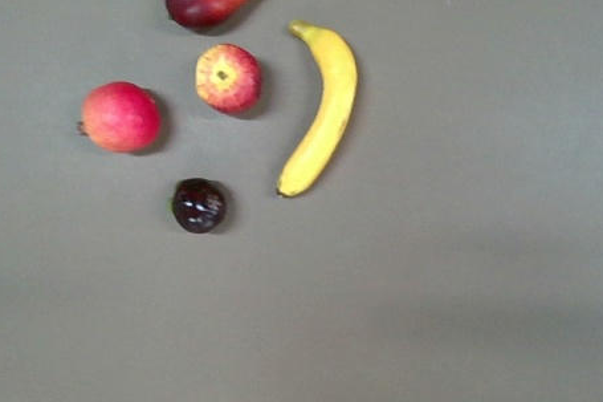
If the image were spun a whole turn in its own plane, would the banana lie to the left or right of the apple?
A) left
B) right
B
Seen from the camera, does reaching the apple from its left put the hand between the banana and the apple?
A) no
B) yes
A
